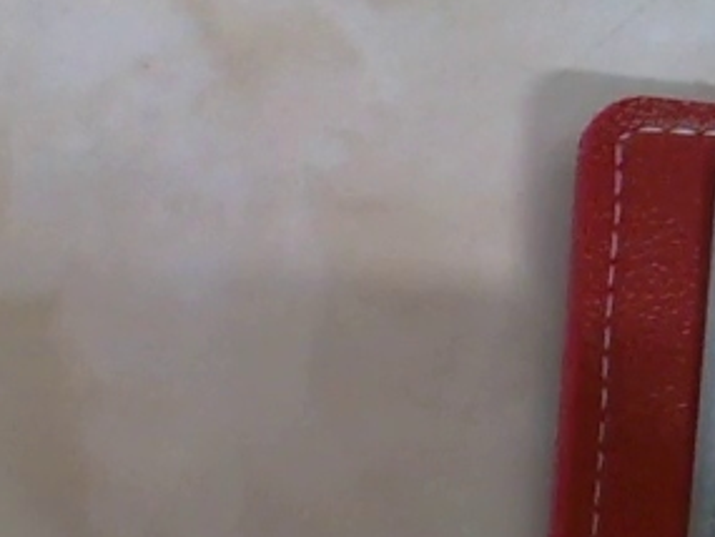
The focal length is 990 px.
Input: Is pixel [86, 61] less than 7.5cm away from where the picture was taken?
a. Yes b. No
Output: b. No
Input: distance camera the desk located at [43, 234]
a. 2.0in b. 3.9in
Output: b. 3.9in
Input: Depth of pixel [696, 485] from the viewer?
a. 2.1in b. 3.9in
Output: b. 3.9in
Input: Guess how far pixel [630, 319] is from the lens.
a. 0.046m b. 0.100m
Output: b. 0.100m
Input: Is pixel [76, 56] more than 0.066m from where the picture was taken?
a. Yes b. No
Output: a. Yes
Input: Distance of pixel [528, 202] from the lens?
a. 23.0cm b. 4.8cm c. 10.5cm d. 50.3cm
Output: c. 10.5cm
